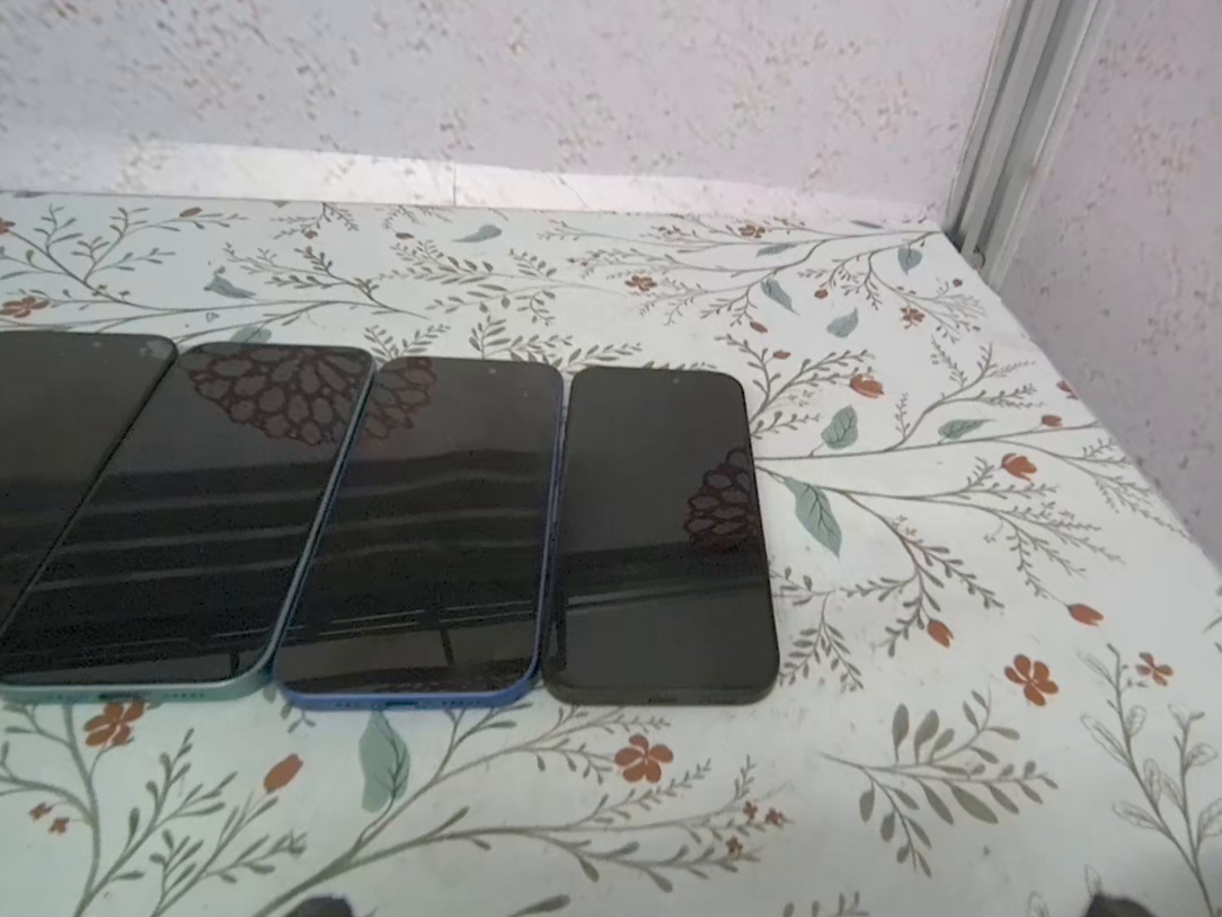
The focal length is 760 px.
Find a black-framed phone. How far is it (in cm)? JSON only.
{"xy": [661, 531], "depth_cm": 26.1}
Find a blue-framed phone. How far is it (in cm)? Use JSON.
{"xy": [423, 528], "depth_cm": 24.9}
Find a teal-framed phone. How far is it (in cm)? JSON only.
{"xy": [180, 511], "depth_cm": 24.0}
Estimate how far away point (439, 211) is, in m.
0.41
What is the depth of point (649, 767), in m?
0.21
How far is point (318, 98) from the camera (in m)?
0.42
